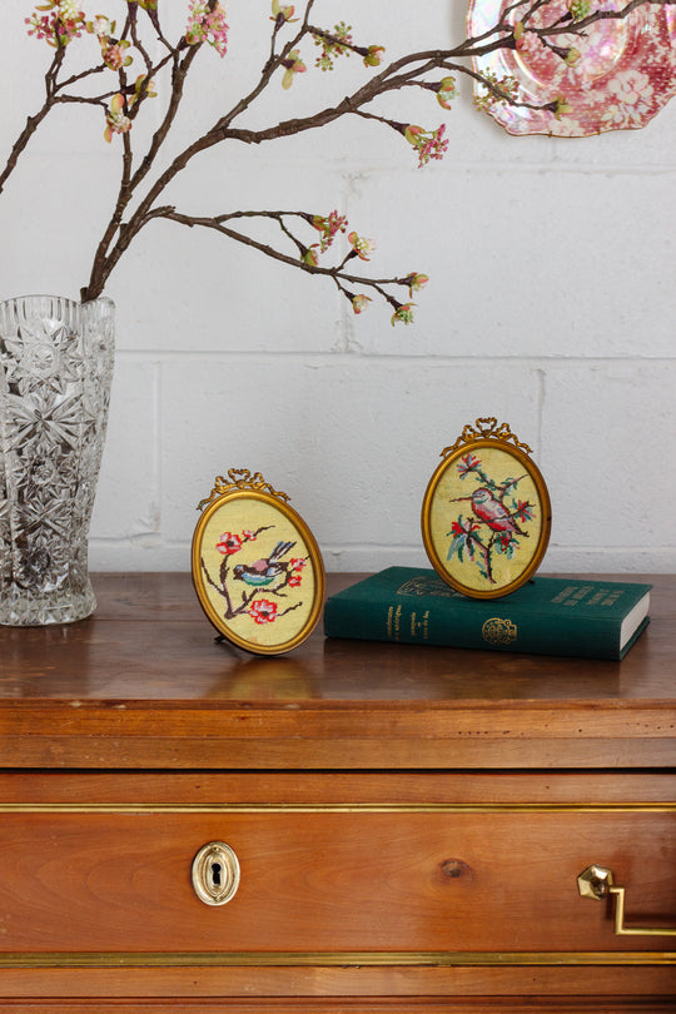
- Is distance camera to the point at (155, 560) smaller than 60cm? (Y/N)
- N
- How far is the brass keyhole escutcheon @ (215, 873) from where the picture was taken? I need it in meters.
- Looks like 0.984m.
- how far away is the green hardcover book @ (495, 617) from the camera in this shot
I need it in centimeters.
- It's about 107.4cm away.
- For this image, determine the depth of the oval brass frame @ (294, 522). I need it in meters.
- I'd say 1.084m.
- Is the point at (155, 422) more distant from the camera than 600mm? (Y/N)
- Y
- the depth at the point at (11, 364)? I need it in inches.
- It's 43.1in away.
